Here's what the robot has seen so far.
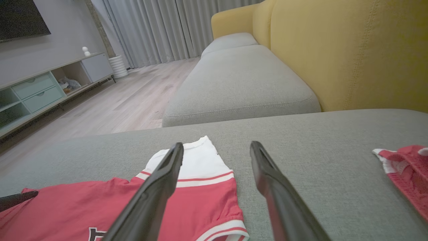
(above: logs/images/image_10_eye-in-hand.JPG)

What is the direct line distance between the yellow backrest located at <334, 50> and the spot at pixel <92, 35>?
3.57 meters
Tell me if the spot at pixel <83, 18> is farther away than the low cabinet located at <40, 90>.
yes
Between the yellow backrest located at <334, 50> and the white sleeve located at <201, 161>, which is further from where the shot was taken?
the yellow backrest
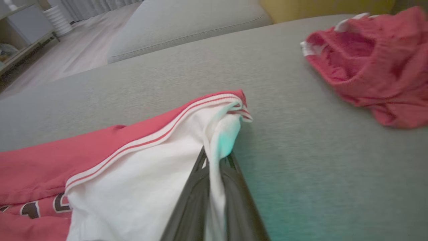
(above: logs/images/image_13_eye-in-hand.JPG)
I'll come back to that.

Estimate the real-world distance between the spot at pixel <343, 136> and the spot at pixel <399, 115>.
0.05 meters
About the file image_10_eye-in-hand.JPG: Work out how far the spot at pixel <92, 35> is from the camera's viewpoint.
2.69 meters
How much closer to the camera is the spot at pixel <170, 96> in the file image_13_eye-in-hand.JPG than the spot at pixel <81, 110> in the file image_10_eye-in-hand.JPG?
1.69 meters
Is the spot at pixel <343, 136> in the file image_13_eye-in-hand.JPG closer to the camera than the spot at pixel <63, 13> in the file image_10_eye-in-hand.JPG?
yes
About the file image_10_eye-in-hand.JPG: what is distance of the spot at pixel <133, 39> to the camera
3.32 meters
